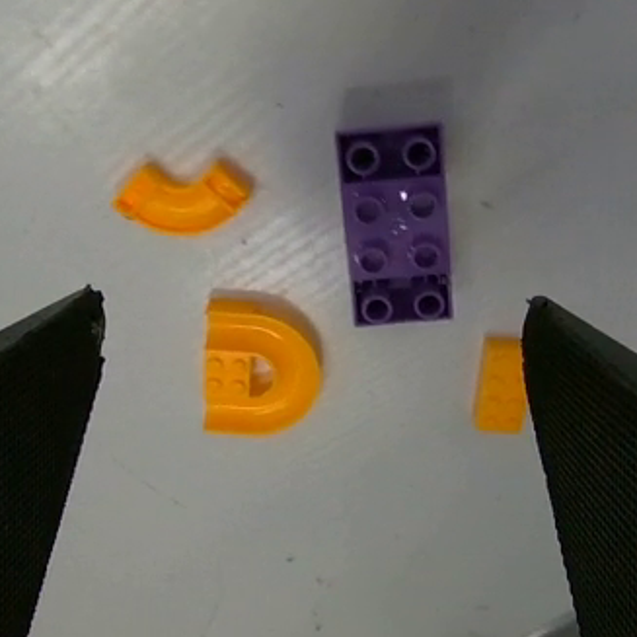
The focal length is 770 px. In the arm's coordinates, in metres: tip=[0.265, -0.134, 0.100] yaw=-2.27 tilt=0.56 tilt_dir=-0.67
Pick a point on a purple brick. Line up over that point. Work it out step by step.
Purple brick: at (392, 178)
Going straight down, the gripper lands at: (330, 173)
Gap right in the image ≈ 0.019 m
Gap up in the image ≈ 0.003 m
Image right, in the arm's axes = (cos(yaw), sin(yaw)) = (cos(-2.27), sin(-2.27)) = (-0.644, -0.765)
Image up, in the arm's axes = (-sin(yaw), cos(yaw)) = (0.765, -0.644)
Move = gap right × image right + gap up × image up = 0.019 × (-0.644, -0.765) + 0.003 × (0.765, -0.644) = (-0.010, -0.016) m
Target = tip + move = (0.265, -0.134) + (-0.010, -0.016) = (0.255, -0.150) m
Distance to move = √((-0.010)² + (-0.016)²) = 0.019 m
Lined up before the move (within 0.02 m)? 0.019 < 0.02, so yes
